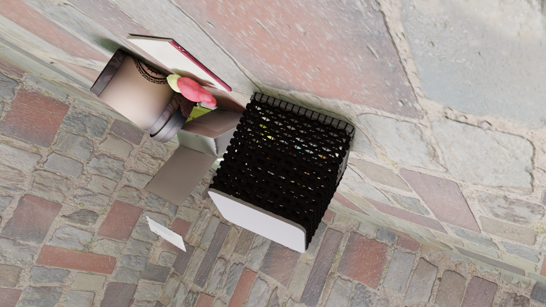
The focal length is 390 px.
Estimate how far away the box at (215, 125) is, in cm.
130.4
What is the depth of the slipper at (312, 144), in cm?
110.7
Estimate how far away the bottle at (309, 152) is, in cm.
119.4
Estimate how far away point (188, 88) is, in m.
0.93
